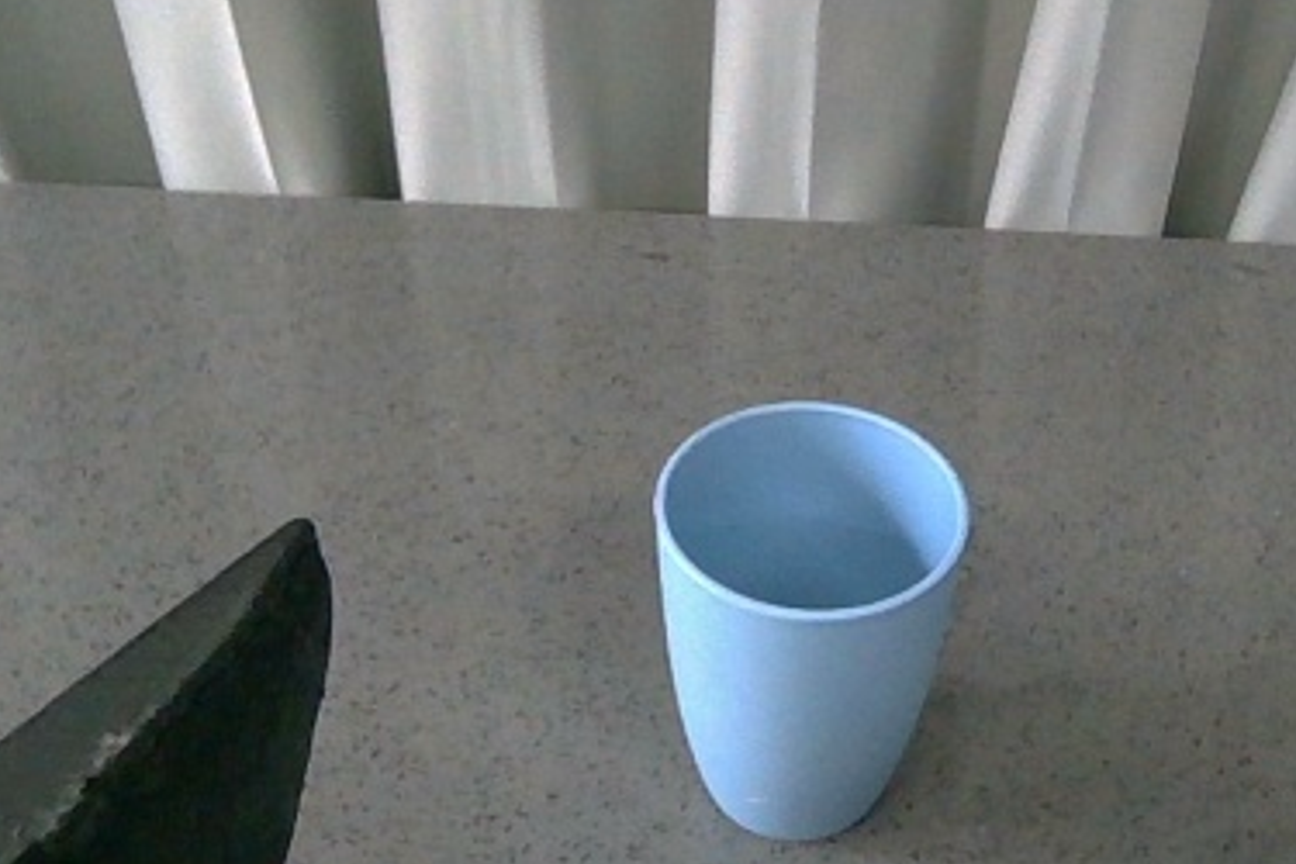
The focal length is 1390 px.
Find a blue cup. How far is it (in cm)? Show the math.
Location: (813, 520)
Endpoints: (802, 401), (838, 832)
Size in pixels = √((838 − 802)² + (832 − 401)²) = 433 px
Real size ≈ 11.7 cm
Distance from the camera = focal length × real size / size in pixels = 1390 × 11.7 / 433 = 37.6 cm
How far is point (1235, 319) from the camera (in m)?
0.607
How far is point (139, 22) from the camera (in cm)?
62.7
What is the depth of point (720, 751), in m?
0.357
